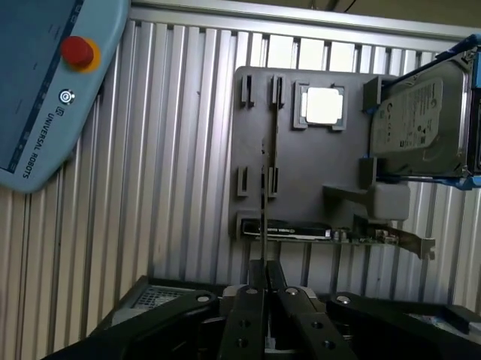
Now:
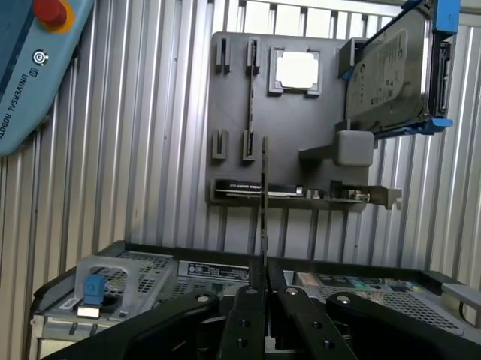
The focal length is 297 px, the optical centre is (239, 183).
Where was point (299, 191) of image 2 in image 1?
[328, 234]
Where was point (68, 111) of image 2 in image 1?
[91, 145]
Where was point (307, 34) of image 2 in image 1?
[331, 67]
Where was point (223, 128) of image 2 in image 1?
[248, 164]
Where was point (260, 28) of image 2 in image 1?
[283, 60]
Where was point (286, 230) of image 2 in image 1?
[309, 264]
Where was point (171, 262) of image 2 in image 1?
hidden
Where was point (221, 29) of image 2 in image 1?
[244, 63]
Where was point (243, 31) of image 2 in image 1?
[267, 63]
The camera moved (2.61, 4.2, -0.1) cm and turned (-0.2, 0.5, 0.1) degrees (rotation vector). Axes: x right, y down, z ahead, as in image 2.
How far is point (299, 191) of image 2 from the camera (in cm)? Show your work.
In image 1: (328, 234)
Lens distortion: small
With the camera's turn undone = (328, 234) rotated by (0.2, -0.5, -0.1) degrees = (325, 233)
Parallax in y = 233 − 191 = 42 px
Pixels from centre = 233 − 183 = 50 px
Depth = (focal length × move down − pixels from centre × move ahead) / parallax = (297 × 4.2 − 50 × (-0.1)) / 42 = (1247.4 − (-5)) / 42 = 1252.4 / 42 = 29.8 cm
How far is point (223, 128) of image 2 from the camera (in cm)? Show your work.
In image 1: (248, 164)
Lens distortion: small
With the camera's turn undone = (248, 164) rotated by (0.2, -0.5, -0.1) degrees = (245, 163)
Parallax in y = 163 − 128 = 35 px
Pixels from centre = 163 − 183 = -20 px
Depth = (focal length × move down − pixels from centre × move ahead) / parallax = (297 × 4.2 − (-20) × (-0.1)) / 35 = (1247.4 − 2) / 35 = 1245.4 / 35 = 35.6 cm
